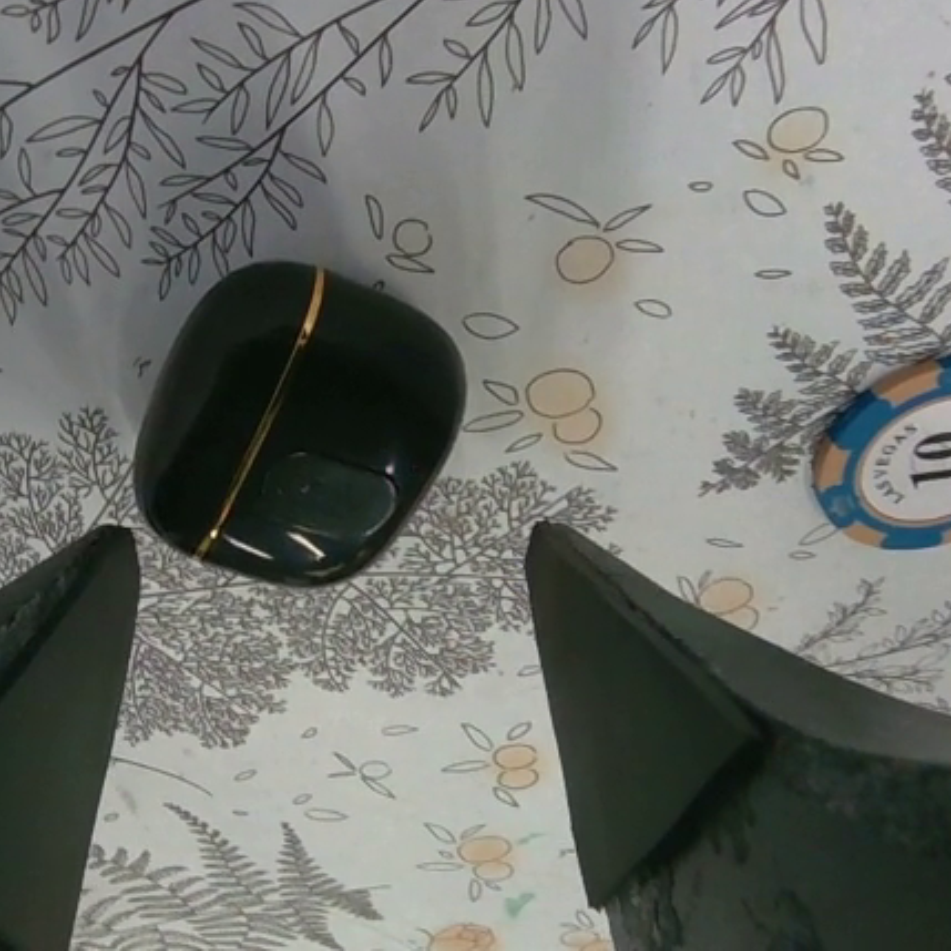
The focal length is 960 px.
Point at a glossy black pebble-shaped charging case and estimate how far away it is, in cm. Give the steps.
Location: (304, 408)
Endpoints: (231, 568), (362, 284)
Size in the image = √((362 - 231)² + (568 - 284)²) = 313 px
Actual size ≈ 4.8 cm
Depth = focal length × actual size / size in the image = 960 × 4.8 / 313 = 14.7 cm
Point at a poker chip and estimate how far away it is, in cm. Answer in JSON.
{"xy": [945, 442], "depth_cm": 16.1}
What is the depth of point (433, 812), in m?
0.226
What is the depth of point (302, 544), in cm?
14.5
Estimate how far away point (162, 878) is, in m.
0.243
